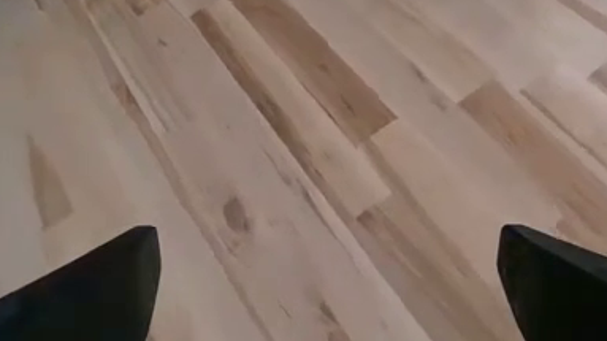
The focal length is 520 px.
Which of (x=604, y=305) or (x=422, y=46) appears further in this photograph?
(x=422, y=46)

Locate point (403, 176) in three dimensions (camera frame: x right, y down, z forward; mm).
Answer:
(78, 5, 406)

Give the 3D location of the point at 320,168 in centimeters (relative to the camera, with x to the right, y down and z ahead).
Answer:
(1.4, -0.2, 42.2)

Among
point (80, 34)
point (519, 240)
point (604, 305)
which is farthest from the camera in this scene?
point (80, 34)

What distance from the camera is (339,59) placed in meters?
0.47

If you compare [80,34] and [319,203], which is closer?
[319,203]

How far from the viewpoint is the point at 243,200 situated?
0.42 meters

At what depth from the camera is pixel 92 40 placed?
0.54 metres

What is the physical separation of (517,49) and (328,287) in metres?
0.26

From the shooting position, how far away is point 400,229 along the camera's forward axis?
38.8cm

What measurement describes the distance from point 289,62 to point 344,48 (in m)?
0.05

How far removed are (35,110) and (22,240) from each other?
0.464 feet

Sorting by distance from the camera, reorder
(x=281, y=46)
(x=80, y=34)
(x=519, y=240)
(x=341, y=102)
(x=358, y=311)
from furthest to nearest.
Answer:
(x=80, y=34) → (x=281, y=46) → (x=341, y=102) → (x=358, y=311) → (x=519, y=240)

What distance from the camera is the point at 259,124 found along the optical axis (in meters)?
0.45

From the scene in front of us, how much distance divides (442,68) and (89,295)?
0.41 m

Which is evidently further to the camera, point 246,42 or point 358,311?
point 246,42

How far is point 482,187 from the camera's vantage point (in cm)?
39.0

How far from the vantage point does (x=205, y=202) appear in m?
0.43

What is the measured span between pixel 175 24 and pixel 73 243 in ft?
0.79

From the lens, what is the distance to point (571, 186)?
37.9cm

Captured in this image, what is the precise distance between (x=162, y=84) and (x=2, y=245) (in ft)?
0.67

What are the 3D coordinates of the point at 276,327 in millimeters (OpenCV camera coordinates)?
(-20, 113, 373)

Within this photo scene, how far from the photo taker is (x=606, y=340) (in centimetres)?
7.8
